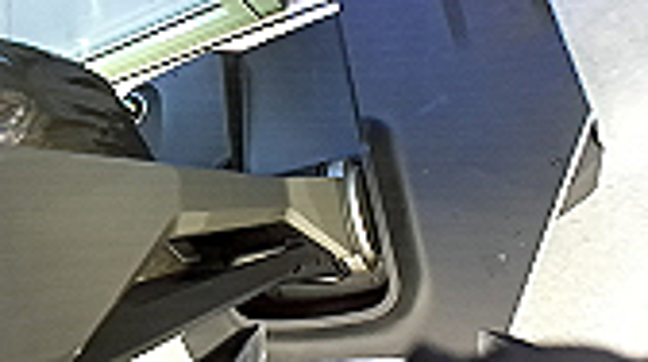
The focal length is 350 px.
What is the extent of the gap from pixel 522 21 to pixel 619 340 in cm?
52.4

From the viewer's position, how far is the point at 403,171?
37.4cm

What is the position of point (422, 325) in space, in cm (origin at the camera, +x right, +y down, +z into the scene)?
(10.0, 14.7, 35.2)

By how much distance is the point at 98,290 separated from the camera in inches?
4.90

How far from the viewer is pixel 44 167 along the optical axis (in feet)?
0.393

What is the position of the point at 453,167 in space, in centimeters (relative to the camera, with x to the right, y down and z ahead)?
(13.5, -1.4, 36.2)

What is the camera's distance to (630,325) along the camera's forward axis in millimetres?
550

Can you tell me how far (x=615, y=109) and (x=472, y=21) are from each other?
1.209 feet

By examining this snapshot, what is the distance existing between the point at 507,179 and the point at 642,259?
0.403 meters

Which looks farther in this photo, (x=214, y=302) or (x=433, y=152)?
(x=433, y=152)

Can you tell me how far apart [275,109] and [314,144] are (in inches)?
3.47

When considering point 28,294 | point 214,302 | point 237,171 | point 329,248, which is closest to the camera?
point 28,294

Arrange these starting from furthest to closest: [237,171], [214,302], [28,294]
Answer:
1. [237,171]
2. [214,302]
3. [28,294]

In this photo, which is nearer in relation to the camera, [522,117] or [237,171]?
[522,117]

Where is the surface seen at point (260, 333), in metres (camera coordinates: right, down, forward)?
(-0.021, 0.051, 0.116)

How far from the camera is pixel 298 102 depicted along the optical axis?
0.479 m

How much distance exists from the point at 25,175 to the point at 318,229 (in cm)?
19.0

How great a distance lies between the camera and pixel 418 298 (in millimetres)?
353

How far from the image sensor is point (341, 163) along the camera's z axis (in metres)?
0.349

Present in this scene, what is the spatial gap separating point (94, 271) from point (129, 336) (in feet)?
0.116

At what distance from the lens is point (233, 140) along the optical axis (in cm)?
50.6

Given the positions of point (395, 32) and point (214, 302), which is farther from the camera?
point (395, 32)

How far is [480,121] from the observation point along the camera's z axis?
363 millimetres
